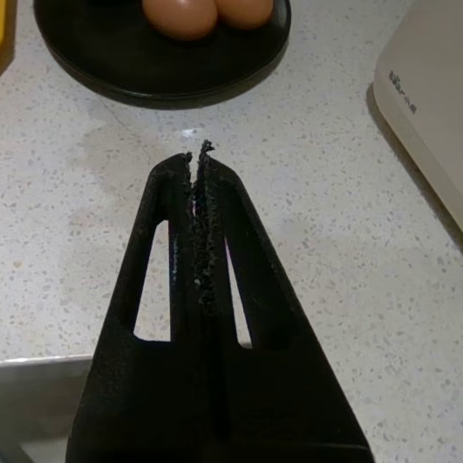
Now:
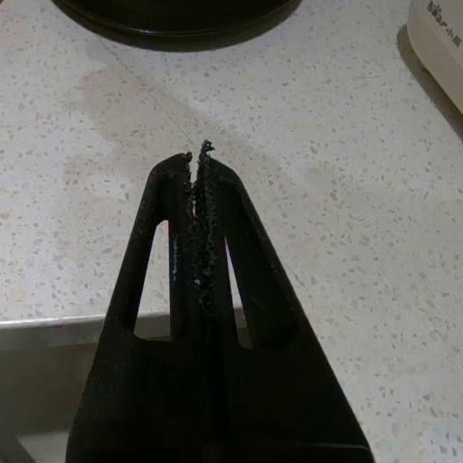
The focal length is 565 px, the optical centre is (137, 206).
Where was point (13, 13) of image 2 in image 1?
[22, 73]
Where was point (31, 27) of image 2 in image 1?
[38, 87]
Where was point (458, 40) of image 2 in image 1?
[414, 108]
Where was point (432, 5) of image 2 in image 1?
[392, 75]
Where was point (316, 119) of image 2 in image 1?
[291, 172]
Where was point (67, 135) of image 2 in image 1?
[71, 189]
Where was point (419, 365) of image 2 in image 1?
[375, 396]
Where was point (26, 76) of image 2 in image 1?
[34, 134]
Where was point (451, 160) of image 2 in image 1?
[410, 209]
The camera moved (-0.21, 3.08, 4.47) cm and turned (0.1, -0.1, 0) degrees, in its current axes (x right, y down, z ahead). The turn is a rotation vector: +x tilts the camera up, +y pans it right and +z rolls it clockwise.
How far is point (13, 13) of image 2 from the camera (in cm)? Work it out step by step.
Match in image 1: (22, 73)
Lens distortion: small
With the camera's turn undone = (22, 73) rotated by (-0.1, 0.1, 0) degrees = (23, 74)
Disparity in y = 74 - 13 = 61 px
Pixels from centre = 74 - 206 = -132 px
Depth = (focal length × move down - pixels from centre × move ahead) / disparity = (565 × 3.08 - (-132) × 4.47) / 61 = (1740.2 - (-590.04)) / 61 = 2330.24 / 61 = 38.2 cm
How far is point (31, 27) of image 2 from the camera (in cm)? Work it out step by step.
Match in image 1: (38, 87)
Lens distortion: small
With the camera's turn undone = (38, 87) rotated by (-0.1, 0.1, 0) degrees = (39, 88)
Disparity in y = 88 - 27 = 61 px
Pixels from centre = 88 - 206 = -118 px
Depth = (focal length × move down - pixels from centre × move ahead) / disparity = (565 × 3.08 - (-118) × 4.47) / 61 = (1740.2 - (-527.46)) / 61 = 2267.66 / 61 = 37.2 cm
